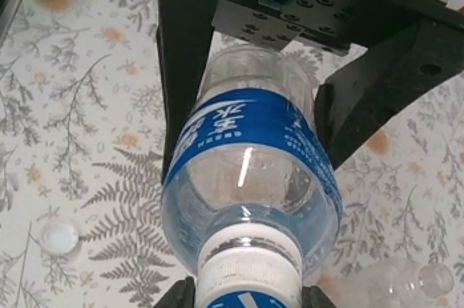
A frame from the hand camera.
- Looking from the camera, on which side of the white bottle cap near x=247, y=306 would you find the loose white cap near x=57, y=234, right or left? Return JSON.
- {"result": "left"}
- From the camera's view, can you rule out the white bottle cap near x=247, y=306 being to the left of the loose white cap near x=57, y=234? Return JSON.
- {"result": "yes"}
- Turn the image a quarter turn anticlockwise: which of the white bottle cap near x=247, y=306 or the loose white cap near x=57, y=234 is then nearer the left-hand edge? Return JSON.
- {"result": "the loose white cap"}
